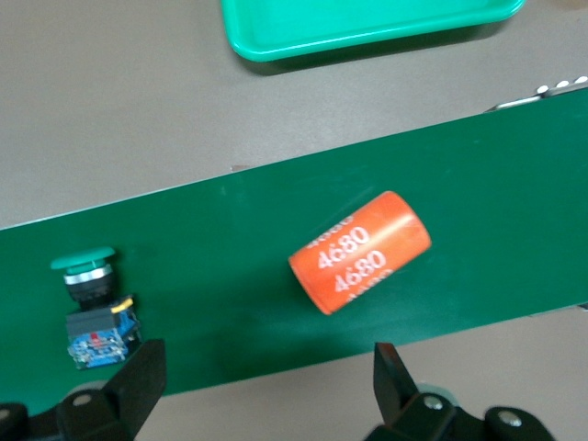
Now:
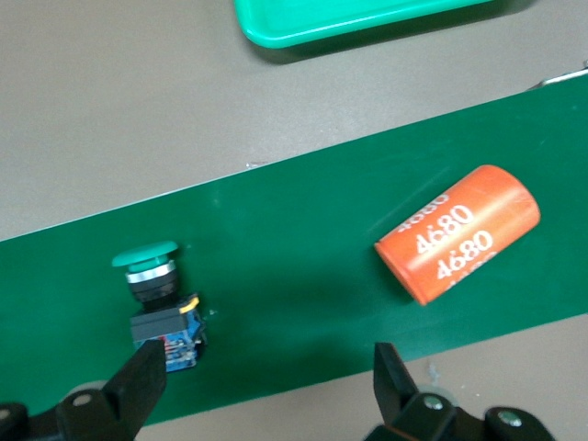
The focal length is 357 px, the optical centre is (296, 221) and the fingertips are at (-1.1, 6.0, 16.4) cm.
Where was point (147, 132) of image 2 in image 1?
[138, 133]
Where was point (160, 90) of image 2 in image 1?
[152, 94]
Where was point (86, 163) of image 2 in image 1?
[80, 160]
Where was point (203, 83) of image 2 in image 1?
[192, 90]
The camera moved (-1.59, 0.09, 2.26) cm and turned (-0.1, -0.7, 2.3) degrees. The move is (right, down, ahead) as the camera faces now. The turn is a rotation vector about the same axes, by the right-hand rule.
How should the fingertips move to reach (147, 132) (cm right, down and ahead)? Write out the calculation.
Match in image 1: (138, 133)
Lens distortion: small
Corrected for the turn = (138, 133) rotated by (0.1, 0.7, -2.3) degrees = (140, 139)
Shift in x = 140 − 147 = -7 px, too small to triangulate
Depth by eye ≈ 30.5 cm
Right of the camera = (x − centre x) × depth ÷ focal length = (147 − 296) × 30.5 ÷ 357 = -12.7 cm
Down from the camera = (y − centre y) × depth ÷ focal length = (132 − 221) × 30.5 ÷ 357 = -7.6 cm
From the fingertips = (right, down, depth) − fingertips = (-12.7, -7.6, 30.5) − (-1.1, 6.0, 16.4) = (-11.6, -13.6, 14.1) cm
Is that point where the fingertips would close? no
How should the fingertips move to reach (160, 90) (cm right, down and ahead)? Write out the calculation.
Match in image 1: (152, 94)
Lens distortion: small, but the point shifts too little to triangulate reliably
Depth by eye ≈ 30.3 cm
Right of the camera ≈ -11.7 cm
Down from the camera ≈ -11.3 cm
From the fingertips = (right, down, depth) − fingertips = (-11.7, -11.3, 30.3) − (-1.1, 6.0, 16.4) = (-10.6, -17.3, 13.9) cm
Is that point where the fingertips would close? no
